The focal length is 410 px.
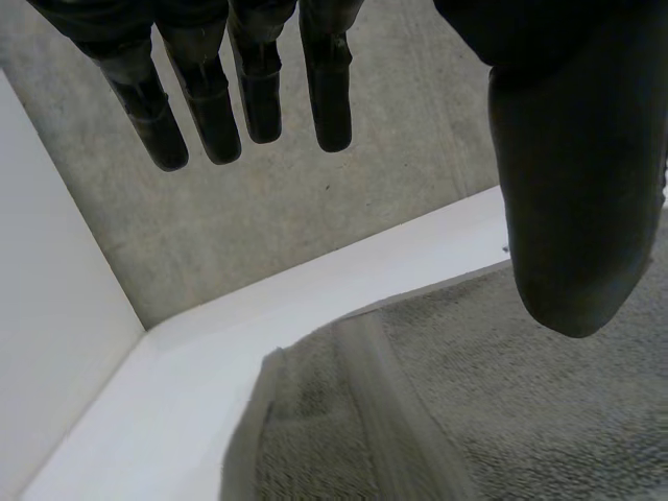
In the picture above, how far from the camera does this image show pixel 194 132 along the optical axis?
604 mm

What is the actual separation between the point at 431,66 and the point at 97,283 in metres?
0.587

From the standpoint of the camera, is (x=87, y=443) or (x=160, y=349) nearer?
(x=87, y=443)

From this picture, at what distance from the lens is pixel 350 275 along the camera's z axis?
1.796 ft

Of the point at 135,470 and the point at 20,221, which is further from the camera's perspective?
the point at 20,221

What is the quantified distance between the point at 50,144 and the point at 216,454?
1.737 feet

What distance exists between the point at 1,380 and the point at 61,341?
89 mm

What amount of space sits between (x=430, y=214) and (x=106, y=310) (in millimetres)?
504

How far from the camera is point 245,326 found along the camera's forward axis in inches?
20.37

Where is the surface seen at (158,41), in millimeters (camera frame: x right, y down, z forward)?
(-249, -300, 572)

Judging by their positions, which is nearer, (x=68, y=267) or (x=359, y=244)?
(x=68, y=267)

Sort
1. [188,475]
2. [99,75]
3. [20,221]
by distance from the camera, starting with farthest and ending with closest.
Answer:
[99,75], [20,221], [188,475]

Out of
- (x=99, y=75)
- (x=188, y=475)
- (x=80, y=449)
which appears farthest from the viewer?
(x=99, y=75)

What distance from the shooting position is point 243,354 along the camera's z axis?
444mm

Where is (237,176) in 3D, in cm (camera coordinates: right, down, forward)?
(-15.0, -11.8, 62.9)

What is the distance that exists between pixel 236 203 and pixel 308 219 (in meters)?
0.115

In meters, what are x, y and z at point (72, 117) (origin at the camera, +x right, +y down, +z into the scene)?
(-0.376, -0.196, 0.581)

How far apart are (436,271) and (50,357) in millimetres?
430

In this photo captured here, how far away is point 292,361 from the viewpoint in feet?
1.270

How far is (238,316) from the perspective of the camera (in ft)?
1.817

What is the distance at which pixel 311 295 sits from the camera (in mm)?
532

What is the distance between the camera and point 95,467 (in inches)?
13.41

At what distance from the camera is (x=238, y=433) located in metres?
0.312
